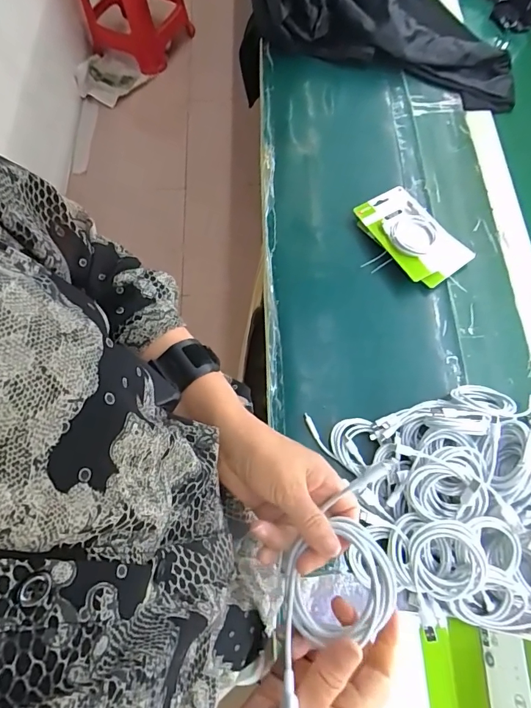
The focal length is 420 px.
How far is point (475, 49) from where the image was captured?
84.9 centimetres

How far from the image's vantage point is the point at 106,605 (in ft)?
0.577

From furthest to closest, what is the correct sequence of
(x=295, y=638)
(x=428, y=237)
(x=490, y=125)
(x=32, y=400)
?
(x=490, y=125) > (x=428, y=237) > (x=295, y=638) > (x=32, y=400)

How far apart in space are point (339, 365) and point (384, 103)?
559 mm

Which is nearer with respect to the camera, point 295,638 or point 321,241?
point 295,638

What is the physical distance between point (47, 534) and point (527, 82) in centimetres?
114.9

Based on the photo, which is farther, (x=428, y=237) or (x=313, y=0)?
(x=313, y=0)

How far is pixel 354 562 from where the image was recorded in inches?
20.95

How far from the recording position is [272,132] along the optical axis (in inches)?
32.81

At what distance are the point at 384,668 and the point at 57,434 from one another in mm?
276

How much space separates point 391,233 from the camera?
69.7 cm

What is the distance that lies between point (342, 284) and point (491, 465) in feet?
1.173

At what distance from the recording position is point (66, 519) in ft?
0.535

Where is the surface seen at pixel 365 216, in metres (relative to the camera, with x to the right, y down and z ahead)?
(0.172, -0.236, 0.732)

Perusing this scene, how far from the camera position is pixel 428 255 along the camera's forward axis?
67.1cm

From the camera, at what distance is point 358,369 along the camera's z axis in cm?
66.7

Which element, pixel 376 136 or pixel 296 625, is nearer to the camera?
pixel 296 625

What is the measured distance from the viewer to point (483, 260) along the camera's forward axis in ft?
2.336

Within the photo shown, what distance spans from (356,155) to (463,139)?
0.668 ft

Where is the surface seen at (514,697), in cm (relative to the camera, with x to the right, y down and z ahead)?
(27.0, 37.3, 46.2)

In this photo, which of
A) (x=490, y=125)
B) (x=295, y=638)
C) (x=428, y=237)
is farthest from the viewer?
(x=490, y=125)

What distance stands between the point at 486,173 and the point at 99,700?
0.907 metres

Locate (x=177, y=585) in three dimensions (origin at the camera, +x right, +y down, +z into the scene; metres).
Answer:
(-0.050, 0.133, 0.244)
